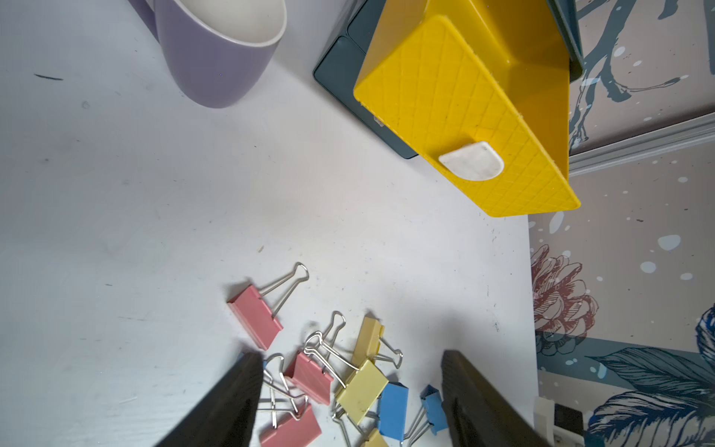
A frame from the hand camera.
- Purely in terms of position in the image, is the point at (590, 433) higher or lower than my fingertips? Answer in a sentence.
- In the image, the point at (590, 433) appears lower than the fingertips.
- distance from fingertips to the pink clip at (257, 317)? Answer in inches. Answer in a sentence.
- Measured from the fingertips, the pink clip at (257, 317) is 6.4 in away.
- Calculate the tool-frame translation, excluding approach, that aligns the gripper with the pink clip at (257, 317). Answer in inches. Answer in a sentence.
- The alignment correction needed for the pink clip at (257, 317) in the tool frame is 3.4 in left and 3.5 in down.
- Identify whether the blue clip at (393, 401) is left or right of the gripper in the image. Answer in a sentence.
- To bring the tool in line with the blue clip at (393, 401), nudge it right.
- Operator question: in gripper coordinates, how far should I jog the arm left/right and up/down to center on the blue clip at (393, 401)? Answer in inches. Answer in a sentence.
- To center the blue clip at (393, 401) on the tool axis, the gripper moves 1.9 in right and 8.9 in down.
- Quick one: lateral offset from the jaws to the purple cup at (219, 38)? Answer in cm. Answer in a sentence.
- The lateral shift required before the jaws line up with the purple cup at (219, 38) is 8.5 cm left.
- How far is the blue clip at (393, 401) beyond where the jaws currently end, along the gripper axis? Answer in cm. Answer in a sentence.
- Ignoring sideways offset, the blue clip at (393, 401) is ahead of the fingertips along the gripper's axis by 11.1 cm.
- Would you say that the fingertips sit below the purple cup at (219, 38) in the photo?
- Yes.
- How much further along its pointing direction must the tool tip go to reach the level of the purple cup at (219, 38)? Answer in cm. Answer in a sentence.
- The fingertips would draw even with the purple cup at (219, 38) after a forward move of 12.8 cm.
